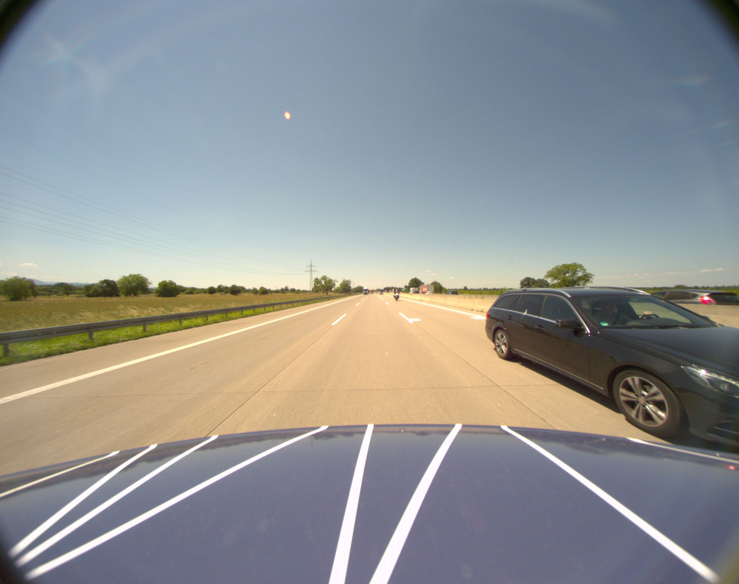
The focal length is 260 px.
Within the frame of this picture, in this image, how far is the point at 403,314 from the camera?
1744 centimetres

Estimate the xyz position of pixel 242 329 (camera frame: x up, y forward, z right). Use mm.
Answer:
(-1650, 12302, -6089)

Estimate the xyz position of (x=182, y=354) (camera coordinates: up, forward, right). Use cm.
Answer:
(-171, 743, -539)

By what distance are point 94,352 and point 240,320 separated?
8555 millimetres

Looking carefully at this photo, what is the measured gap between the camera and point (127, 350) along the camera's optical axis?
27.1 ft

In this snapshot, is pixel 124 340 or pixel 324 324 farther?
pixel 324 324

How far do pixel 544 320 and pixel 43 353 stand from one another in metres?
13.3

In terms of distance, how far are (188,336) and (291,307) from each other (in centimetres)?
1696

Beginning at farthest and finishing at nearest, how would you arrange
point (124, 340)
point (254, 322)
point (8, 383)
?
point (254, 322) → point (124, 340) → point (8, 383)

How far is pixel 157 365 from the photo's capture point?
639cm

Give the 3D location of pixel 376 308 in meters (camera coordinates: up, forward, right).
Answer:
(-1.27, 23.50, 0.52)

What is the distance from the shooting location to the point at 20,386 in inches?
203

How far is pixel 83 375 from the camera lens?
570 cm

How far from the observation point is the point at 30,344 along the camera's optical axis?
278 inches

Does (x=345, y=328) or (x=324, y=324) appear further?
(x=324, y=324)

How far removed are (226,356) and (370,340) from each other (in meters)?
4.29

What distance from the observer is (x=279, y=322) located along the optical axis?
47.9ft

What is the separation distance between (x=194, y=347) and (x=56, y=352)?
149 inches

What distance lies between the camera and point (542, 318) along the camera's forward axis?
5806mm

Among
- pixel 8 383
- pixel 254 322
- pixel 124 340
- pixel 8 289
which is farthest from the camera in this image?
pixel 8 289

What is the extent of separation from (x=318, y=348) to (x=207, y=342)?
15.2 ft

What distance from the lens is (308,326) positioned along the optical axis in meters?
12.7

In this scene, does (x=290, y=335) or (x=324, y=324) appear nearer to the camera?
(x=290, y=335)
